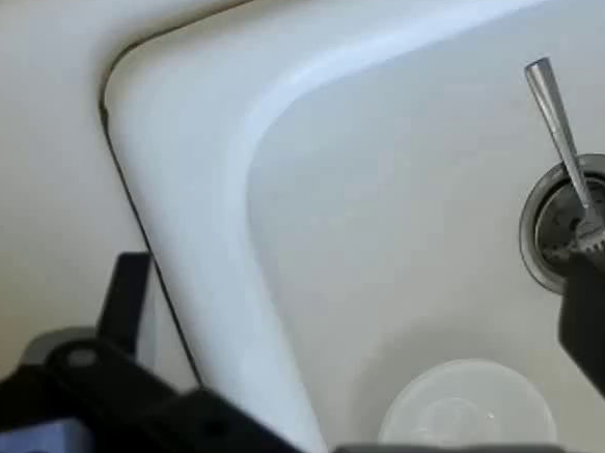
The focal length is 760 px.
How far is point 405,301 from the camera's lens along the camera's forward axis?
0.593 metres

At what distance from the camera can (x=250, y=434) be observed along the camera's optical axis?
91mm

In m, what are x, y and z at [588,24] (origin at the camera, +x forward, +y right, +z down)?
(0.588, 0.211, -0.151)

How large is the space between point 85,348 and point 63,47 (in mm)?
239

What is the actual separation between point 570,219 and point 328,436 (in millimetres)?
252

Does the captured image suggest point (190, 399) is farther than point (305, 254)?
No

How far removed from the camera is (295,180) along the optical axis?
1.829ft

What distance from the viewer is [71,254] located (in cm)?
33.9

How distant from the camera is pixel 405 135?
1.873 feet

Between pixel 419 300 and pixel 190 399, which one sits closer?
pixel 190 399

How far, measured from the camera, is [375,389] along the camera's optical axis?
59.5 centimetres

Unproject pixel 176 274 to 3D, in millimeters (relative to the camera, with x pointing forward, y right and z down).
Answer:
(335, -56, 21)

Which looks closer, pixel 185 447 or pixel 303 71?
pixel 185 447

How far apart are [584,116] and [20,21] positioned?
1.441 ft

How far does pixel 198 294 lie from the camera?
1.109 feet

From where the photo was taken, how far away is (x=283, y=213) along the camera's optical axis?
0.560m

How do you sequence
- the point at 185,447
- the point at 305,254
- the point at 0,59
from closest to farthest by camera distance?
the point at 185,447, the point at 0,59, the point at 305,254

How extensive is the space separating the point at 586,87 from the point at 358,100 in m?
0.177

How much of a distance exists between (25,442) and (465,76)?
0.513 metres

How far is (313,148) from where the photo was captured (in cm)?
55.6

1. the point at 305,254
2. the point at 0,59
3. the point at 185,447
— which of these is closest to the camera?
the point at 185,447

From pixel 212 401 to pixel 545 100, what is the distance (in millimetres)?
545

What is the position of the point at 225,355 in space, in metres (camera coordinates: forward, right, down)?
(0.347, -0.035, 0.058)
